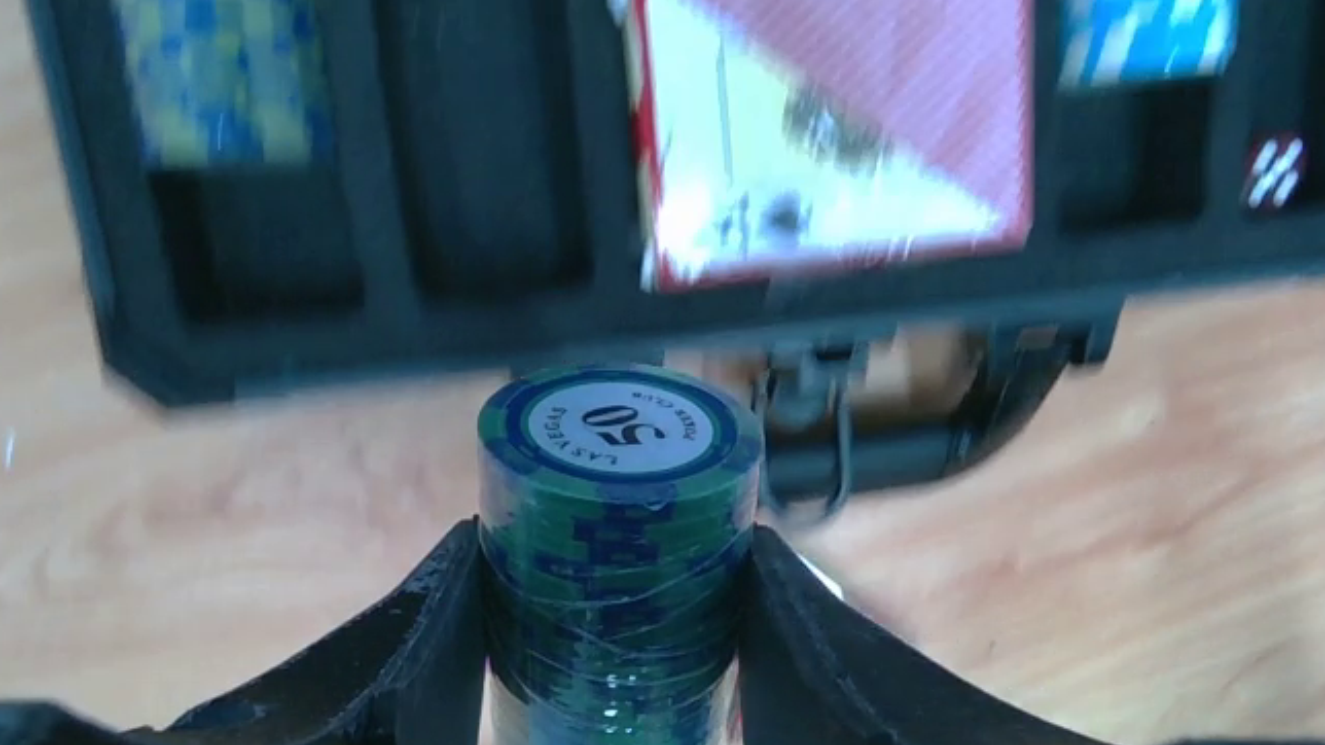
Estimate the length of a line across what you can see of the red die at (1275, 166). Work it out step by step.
Physical span: about 2.0 cm
Opposite edges: (1267, 210), (1282, 135)
Span in pixels = sqrt((1282 - 1267)^2 + (210 - 135)^2) = 76 px
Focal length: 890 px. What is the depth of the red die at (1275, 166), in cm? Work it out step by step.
Depth = focal length * physical span / span in pixels = 890 * 2.0 / 76 = 23.4 cm
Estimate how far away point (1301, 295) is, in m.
0.291
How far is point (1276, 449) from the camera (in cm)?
30.3
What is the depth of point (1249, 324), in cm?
29.1
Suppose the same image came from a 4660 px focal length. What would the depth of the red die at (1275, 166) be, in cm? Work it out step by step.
Depth = focal length * physical span / span in pixels = 4660 * 2.0 / 76 = 122.6 cm
